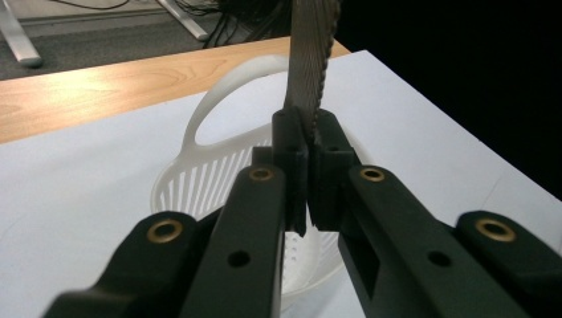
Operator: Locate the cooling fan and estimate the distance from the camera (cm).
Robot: Not in frame
Operator: How far into the scene is the basket at (200,179), counting from the camera? Measure in cm. Number only.
Robot: 17.4
